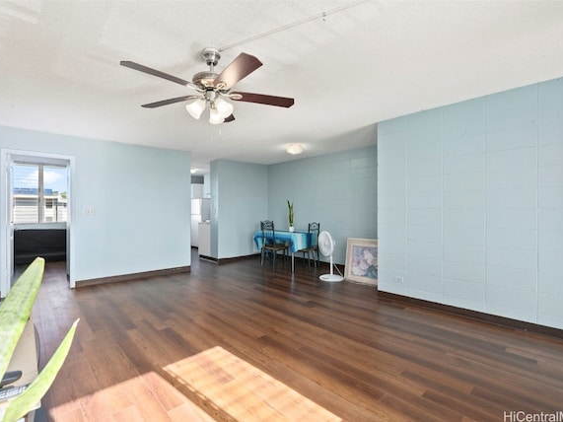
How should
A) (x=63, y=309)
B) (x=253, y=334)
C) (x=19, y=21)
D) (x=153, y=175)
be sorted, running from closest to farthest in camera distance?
(x=19, y=21), (x=253, y=334), (x=63, y=309), (x=153, y=175)

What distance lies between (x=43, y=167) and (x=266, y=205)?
219 inches

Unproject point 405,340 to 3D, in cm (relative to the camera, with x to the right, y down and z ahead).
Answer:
(119, 125, 275)

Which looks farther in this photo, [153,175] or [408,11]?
[153,175]

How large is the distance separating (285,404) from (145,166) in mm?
4684

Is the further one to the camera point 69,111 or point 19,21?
point 69,111

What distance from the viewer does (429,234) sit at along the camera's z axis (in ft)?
11.9

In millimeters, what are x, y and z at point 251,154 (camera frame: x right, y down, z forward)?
(-660, -1247, 6105)

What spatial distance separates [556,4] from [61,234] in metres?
8.48

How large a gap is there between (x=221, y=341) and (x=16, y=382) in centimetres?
191

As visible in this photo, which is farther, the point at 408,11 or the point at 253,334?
the point at 253,334

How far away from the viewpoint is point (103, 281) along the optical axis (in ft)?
15.2

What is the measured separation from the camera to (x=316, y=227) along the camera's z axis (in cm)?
627

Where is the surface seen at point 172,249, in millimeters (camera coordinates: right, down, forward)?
(-2199, 780, 5483)

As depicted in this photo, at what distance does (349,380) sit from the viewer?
6.94 ft

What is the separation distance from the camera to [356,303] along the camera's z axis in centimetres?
383

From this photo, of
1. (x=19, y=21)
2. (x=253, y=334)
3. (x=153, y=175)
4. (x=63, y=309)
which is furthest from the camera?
(x=153, y=175)

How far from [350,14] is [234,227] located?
5.54 metres

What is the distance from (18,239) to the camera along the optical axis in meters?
5.88

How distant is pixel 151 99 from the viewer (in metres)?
2.98

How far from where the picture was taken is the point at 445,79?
2755mm

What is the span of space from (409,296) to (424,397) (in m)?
1.98

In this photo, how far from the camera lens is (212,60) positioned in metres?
2.19
